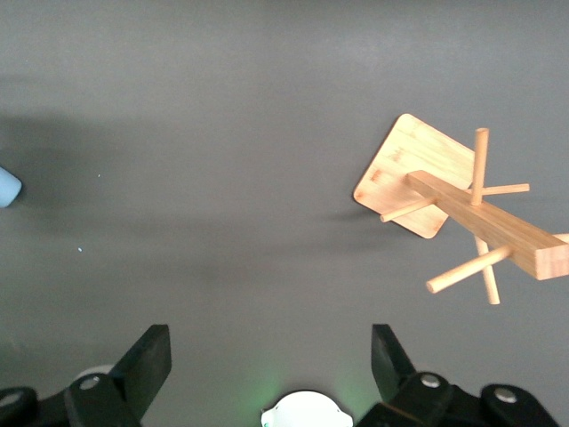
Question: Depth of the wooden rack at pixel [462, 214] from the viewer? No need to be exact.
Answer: 37 cm

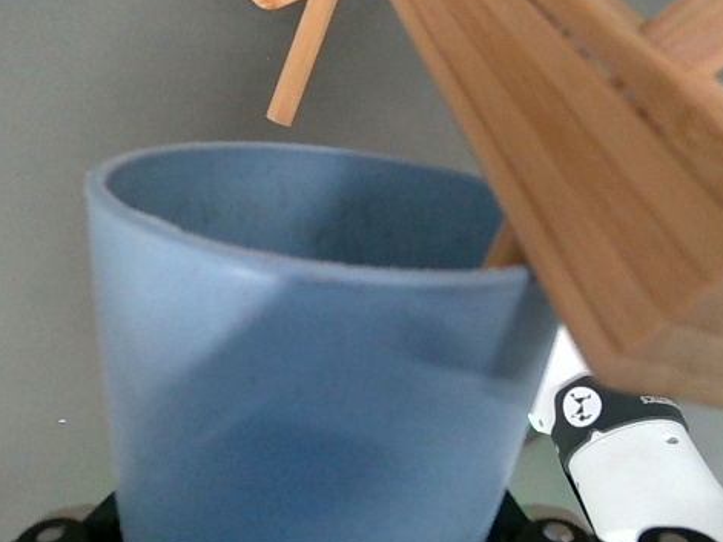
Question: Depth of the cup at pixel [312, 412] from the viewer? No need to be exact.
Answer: 8 cm

